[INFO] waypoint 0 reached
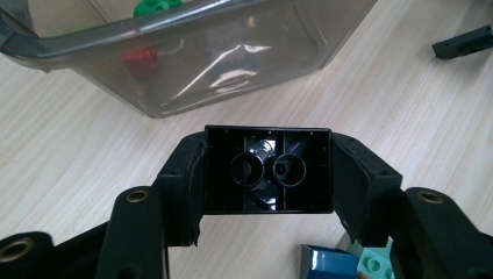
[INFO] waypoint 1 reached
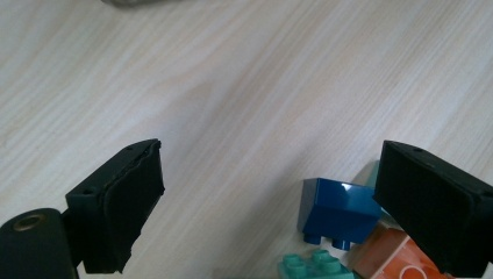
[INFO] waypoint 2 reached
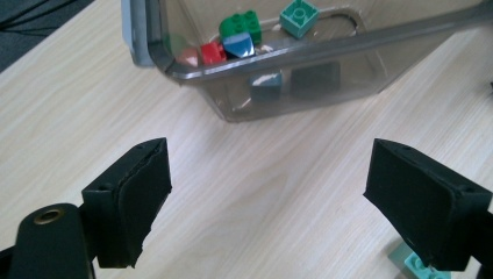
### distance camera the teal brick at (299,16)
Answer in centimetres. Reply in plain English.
Depth: 29.0 centimeters.

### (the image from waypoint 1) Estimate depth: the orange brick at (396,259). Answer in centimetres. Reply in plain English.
It's roughly 12.6 centimeters from the lens.

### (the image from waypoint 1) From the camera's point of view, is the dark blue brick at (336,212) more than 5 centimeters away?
yes

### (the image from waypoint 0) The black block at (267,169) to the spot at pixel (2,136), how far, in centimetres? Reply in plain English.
It's about 27.3 centimeters.

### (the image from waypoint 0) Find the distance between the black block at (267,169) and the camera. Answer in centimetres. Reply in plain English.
Roughly 9.3 centimeters from the viewpoint.

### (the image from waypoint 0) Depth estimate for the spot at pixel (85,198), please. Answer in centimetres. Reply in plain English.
About 21.5 centimeters.

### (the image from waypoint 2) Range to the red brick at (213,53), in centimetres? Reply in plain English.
Looks like 26.9 centimeters.

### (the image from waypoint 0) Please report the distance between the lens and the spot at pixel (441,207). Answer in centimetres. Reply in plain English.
The depth is 6.3 centimeters.

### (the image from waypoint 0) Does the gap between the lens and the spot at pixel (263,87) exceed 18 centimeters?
yes

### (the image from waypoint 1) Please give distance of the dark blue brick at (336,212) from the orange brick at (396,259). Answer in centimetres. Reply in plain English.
Around 4.2 centimeters, point to point.

